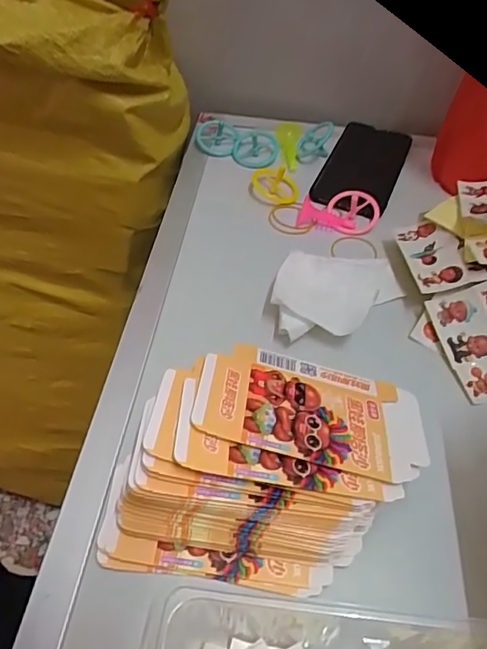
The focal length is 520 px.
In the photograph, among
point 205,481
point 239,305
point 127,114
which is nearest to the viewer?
point 205,481

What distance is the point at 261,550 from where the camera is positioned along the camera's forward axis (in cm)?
29.8

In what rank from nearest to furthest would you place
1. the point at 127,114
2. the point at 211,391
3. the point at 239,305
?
the point at 211,391
the point at 127,114
the point at 239,305

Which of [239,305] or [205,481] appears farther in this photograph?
[239,305]

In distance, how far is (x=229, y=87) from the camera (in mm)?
744

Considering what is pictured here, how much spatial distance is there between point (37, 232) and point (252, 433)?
0.43 m

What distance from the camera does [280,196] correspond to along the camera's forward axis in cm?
52.8

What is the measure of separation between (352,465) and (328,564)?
6.0 centimetres

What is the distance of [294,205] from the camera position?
0.51 m

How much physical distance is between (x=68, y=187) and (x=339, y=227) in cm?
29.0

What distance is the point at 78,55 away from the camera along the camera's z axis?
1.428 ft

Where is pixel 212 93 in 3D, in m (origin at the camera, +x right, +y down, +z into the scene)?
(-0.046, -0.346, 0.777)

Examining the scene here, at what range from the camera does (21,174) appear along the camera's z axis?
553mm

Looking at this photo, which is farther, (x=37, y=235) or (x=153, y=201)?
(x=37, y=235)

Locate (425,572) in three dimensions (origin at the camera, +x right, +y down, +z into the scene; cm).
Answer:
(10.7, 14.6, 30.4)

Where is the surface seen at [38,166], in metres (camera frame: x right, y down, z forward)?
(-0.215, -0.166, 0.542)

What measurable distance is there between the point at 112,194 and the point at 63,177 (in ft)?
0.18

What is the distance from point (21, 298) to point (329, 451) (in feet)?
1.72

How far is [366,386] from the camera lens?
349mm

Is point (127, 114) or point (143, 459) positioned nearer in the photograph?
point (143, 459)

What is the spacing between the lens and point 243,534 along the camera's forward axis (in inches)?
11.53

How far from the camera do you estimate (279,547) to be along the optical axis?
0.966ft

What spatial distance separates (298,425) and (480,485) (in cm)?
13.5
